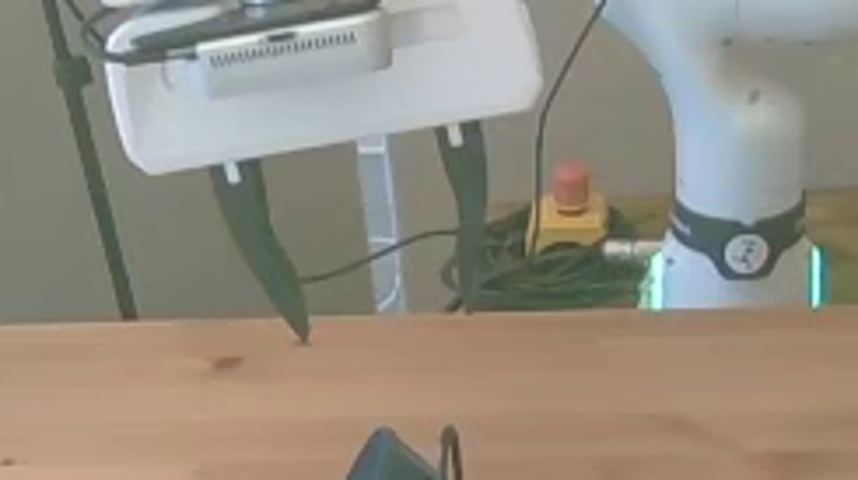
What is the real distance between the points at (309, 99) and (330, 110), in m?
0.011
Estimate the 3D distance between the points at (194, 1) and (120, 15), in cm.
3.5
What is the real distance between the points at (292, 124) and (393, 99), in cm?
5.0
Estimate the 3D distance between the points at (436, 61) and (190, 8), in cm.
11.0
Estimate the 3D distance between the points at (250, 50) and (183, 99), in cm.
4.0
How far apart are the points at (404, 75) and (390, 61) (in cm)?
0.9
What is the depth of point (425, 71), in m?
0.628
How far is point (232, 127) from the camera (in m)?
0.644
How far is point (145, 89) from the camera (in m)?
0.637
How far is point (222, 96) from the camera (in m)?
0.638
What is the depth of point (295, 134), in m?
0.645
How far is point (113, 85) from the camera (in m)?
0.633
